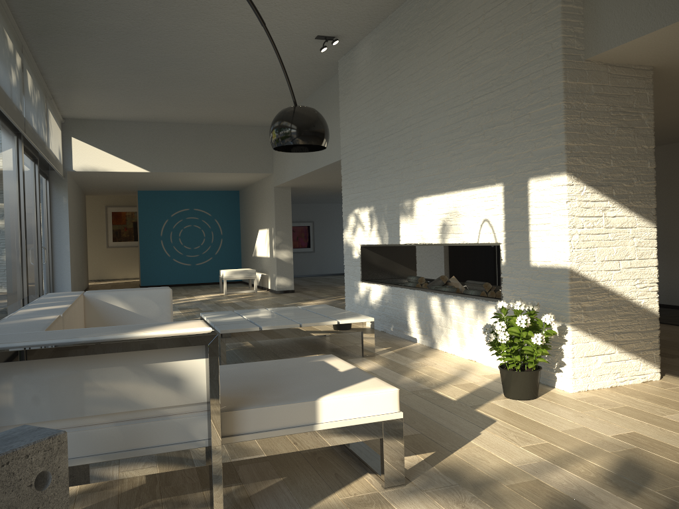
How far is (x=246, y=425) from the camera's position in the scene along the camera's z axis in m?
2.01

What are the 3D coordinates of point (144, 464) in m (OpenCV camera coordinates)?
(-0.63, 0.70, 1.89)

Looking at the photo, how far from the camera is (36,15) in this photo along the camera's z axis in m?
5.31

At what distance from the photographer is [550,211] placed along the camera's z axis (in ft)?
11.6

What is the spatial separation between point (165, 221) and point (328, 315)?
368 inches

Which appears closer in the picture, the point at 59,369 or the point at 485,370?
the point at 59,369

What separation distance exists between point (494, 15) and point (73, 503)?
147 inches

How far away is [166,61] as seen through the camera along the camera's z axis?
6763mm

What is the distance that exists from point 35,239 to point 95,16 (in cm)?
330

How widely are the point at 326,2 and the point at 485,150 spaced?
214 cm

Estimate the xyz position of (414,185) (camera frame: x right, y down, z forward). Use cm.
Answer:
(66, -55, 520)

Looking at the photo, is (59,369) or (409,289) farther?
(409,289)

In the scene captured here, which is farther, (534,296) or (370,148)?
(370,148)

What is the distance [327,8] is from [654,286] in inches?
142

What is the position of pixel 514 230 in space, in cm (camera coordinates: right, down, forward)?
(115, -11, 388)

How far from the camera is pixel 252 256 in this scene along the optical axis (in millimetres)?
12750

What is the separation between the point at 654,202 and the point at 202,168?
26.3 feet

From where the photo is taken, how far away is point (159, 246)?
13.3 meters

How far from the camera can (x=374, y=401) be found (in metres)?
2.18

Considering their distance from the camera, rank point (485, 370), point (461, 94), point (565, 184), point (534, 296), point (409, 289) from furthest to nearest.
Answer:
point (409, 289), point (461, 94), point (485, 370), point (534, 296), point (565, 184)

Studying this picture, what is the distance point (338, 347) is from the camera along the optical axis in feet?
16.8

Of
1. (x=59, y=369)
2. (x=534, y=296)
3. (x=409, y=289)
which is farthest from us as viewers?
(x=409, y=289)

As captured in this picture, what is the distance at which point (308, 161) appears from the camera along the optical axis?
8.70 metres
